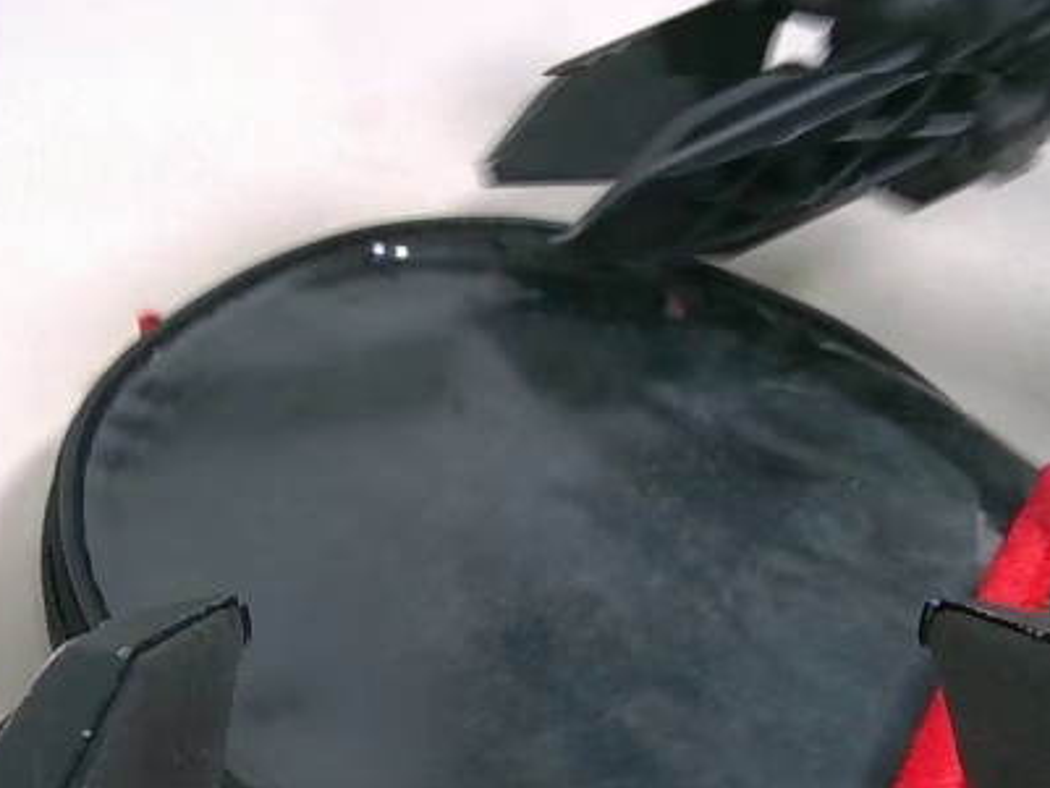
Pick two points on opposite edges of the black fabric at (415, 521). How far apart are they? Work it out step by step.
Actual size ≈ 14.9 cm
Edge pixels: (107, 381), (905, 744)
Size in the image = √((905 − 107)² + (744 − 381)²) = 877 px
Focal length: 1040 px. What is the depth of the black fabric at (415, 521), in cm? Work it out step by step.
Distance from the camera = focal length × actual size ÷ size in the image = 1040 × 14.9 ÷ 877 = 17.7 cm
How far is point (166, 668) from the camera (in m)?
0.081
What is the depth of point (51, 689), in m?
0.073
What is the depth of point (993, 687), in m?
0.091
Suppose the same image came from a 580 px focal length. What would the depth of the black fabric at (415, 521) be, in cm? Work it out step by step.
Distance from the camera = focal length × actual size ÷ size in the image = 580 × 14.9 ÷ 877 = 9.9 cm
